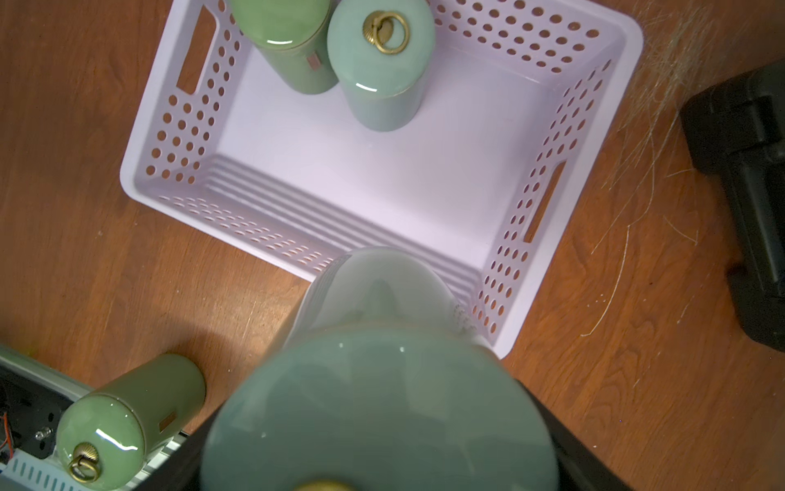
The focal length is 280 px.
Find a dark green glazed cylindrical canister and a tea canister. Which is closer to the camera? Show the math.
Dark green glazed cylindrical canister: at (118, 425), depth ≈ 22.9 cm
Tea canister: at (382, 33), depth ≈ 18.8 cm
Depths: 18.8 < 22.9
Answer: tea canister
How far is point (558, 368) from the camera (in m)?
0.29
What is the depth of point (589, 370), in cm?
28.5
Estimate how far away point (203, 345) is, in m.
0.31
